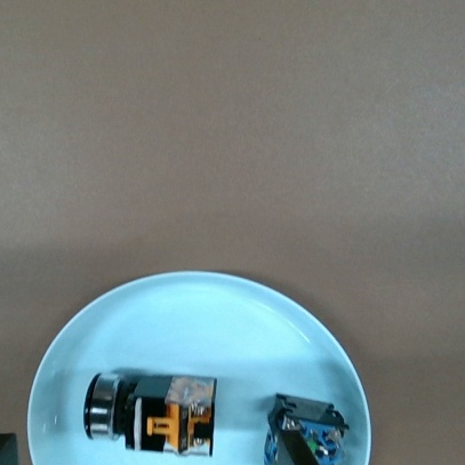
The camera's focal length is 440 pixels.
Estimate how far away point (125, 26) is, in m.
0.225
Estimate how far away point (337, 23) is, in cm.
21.6
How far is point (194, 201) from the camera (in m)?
0.235
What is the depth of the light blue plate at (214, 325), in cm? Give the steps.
Actual size ≈ 17.9 cm
Edge pixels: (29, 407), (367, 407)
Size in the image = 367 − 29 = 338 px
Distance = focal length × actual size ÷ size in the image = 440 × 17.9 ÷ 338 = 23.3 cm
